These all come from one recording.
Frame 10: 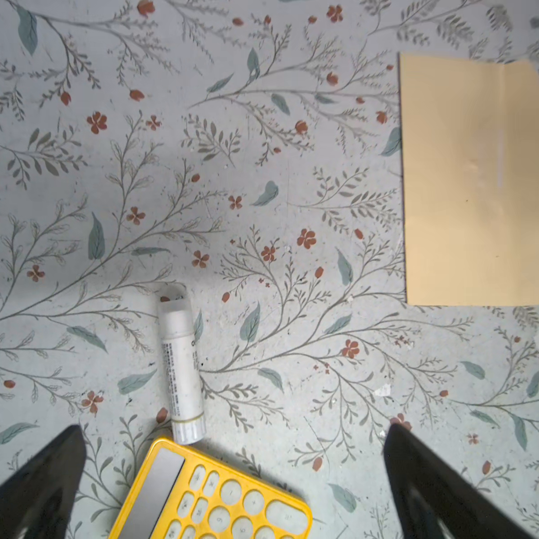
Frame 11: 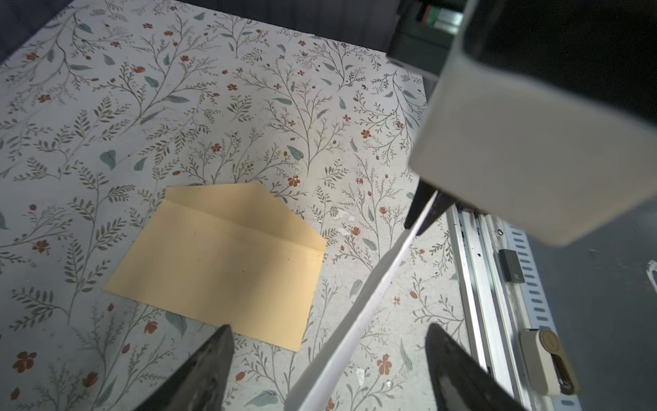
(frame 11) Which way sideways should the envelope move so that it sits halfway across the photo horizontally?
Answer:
right
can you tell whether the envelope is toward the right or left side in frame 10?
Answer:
right
